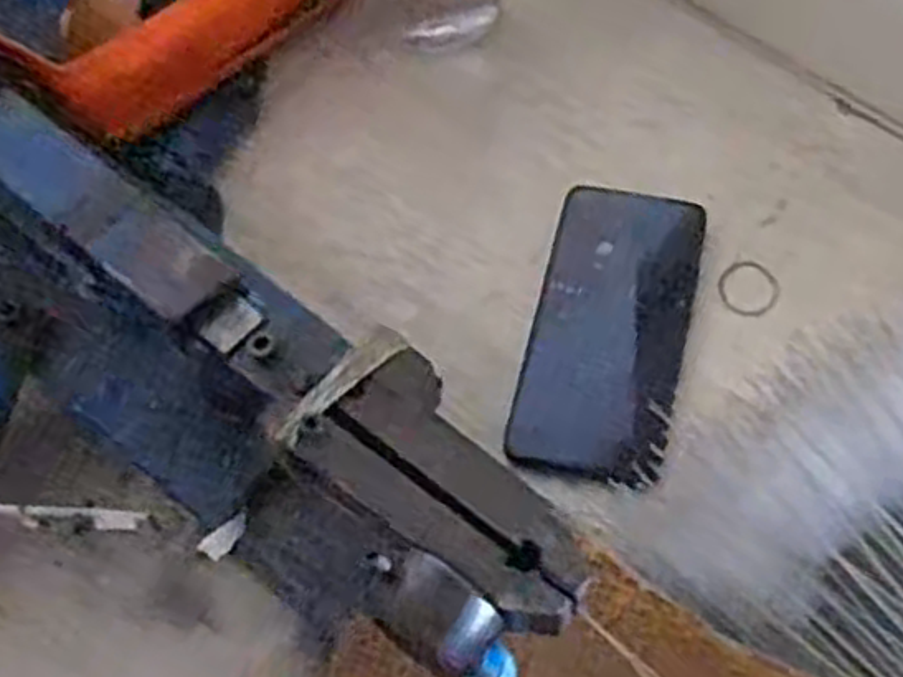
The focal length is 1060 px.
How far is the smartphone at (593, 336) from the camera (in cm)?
53.6
